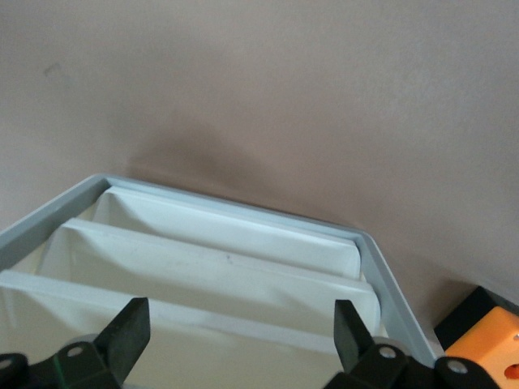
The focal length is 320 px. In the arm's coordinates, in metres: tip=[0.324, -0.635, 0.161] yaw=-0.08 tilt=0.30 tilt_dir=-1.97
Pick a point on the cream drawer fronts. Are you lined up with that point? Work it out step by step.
Cream drawer fronts: at (220, 271)
Where the gripper would land: (267, 198)
Gap right in the picture ≈ -0.032 m
Gap up in the picture ≈ -0.028 m
Picture right, in the arm's axes = (cos(yaw), sin(yaw)) = (cos(-0.08), sin(-0.08)) = (0.997, -0.080)
Picture up, in the arm's axes = (-sin(yaw), cos(yaw)) = (0.080, 0.997)
Move = gap right · picture right + gap up · picture up = -0.032 · (0.997, -0.080) + (-0.028) · (0.080, 0.997) = (-0.034, -0.025) m
Target = tip + move = (0.324, -0.635) + (-0.034, -0.025) = (0.290, -0.660) m
Distance to move = √((-0.034)² + (-0.025)²) = 0.042 m
Lined up (within 0.02 m)? 0.042 ≥ 0.02, so no
